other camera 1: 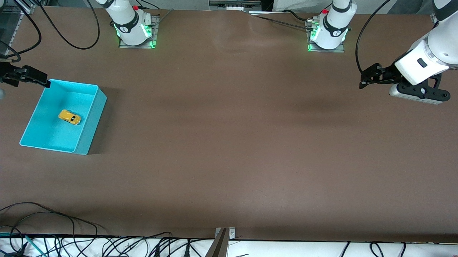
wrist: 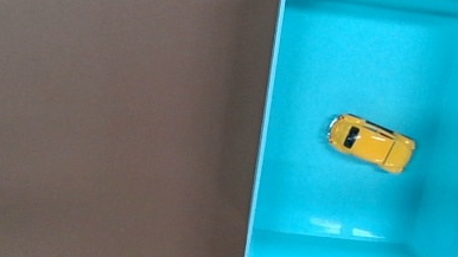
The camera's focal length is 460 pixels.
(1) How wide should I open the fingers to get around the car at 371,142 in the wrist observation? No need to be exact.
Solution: 4 cm.
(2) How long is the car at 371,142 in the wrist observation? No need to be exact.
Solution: 10 cm.
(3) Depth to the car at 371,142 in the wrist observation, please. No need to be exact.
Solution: 54 cm.
